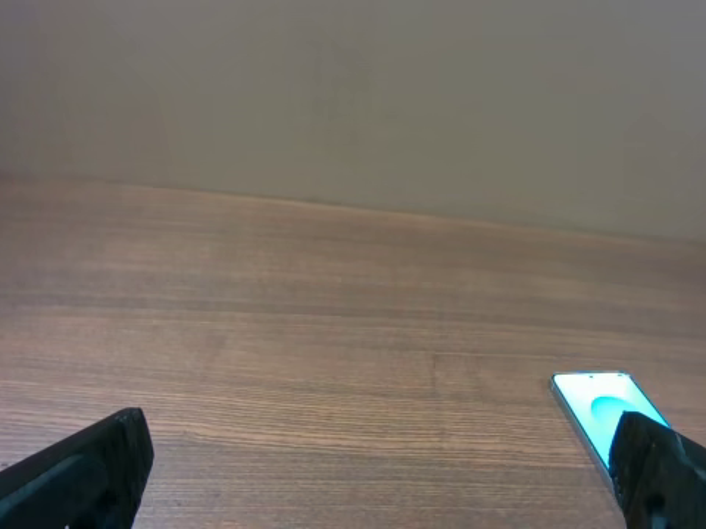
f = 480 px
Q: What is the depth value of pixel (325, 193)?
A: 62.8 centimetres
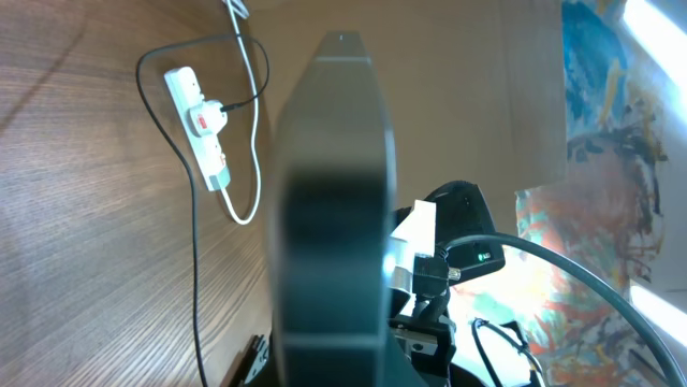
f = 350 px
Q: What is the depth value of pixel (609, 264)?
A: 258.4 centimetres
